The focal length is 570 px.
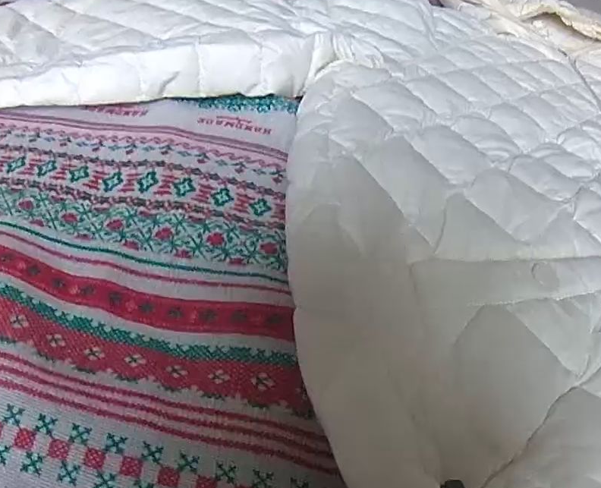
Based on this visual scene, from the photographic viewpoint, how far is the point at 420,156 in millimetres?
268

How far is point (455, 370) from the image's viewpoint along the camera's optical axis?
0.170 m

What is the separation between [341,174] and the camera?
0.800 ft

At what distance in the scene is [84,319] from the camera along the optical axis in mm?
186

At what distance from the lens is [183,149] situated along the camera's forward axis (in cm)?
27.1

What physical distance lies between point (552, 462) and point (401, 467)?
4.8 centimetres

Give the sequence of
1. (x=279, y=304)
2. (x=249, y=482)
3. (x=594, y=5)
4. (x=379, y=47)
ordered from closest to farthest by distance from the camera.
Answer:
(x=249, y=482), (x=279, y=304), (x=379, y=47), (x=594, y=5)

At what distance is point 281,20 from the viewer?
1.257 feet

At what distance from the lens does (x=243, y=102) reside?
1.053 ft

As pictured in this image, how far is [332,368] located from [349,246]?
0.182 feet

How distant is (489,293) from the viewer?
0.197m

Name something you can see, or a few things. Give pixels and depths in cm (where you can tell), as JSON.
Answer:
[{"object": "white quilted jacket", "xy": [568, 244]}, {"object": "patterned blanket", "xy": [37, 305], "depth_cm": 18.3}]

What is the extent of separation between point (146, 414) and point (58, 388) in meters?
0.030

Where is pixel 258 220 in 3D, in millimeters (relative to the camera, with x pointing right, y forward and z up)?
(-18, 239, 10)

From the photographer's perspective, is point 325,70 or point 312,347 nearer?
point 312,347

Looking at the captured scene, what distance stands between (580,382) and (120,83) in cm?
27.3

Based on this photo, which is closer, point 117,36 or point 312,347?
point 312,347

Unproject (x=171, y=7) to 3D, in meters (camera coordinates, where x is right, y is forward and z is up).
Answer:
(-0.094, 0.364, 0.167)
